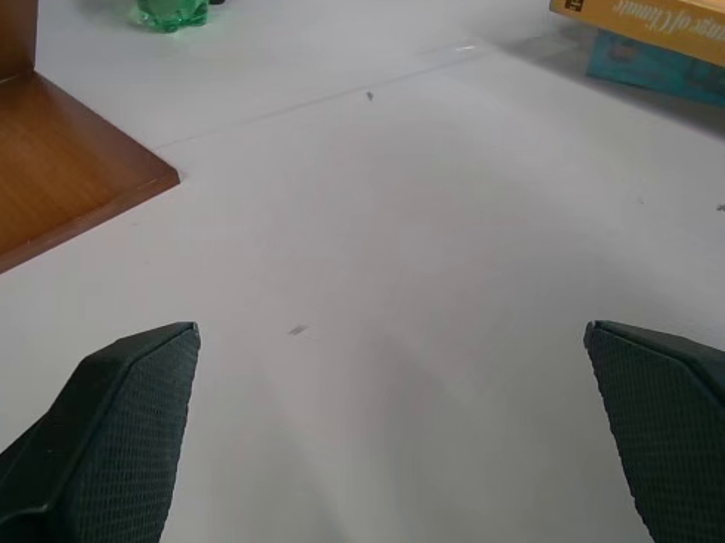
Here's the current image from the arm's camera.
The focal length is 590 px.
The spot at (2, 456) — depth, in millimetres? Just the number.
62
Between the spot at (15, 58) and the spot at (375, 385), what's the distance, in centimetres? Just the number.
35.5
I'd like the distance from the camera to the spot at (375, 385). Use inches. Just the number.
7.9
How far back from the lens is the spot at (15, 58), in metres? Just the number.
0.387
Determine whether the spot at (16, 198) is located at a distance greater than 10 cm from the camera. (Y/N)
Y
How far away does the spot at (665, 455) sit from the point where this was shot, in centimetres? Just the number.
7.9
